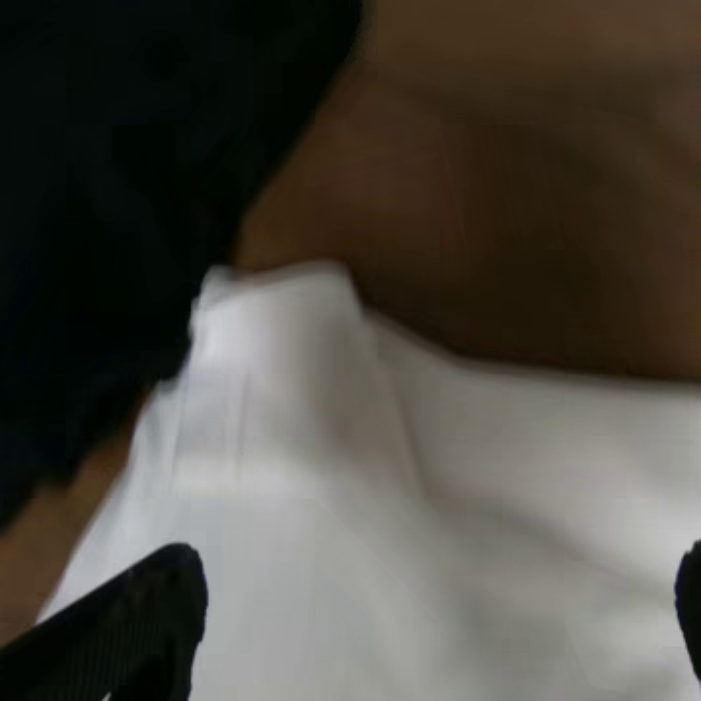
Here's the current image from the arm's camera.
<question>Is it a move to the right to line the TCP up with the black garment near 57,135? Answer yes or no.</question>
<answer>No</answer>
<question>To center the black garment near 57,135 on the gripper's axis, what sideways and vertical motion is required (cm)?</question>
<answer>Left by 12.2cm, up by 4.6cm</answer>
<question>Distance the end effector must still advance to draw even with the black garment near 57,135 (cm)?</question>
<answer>Approx. 13.7cm</answer>
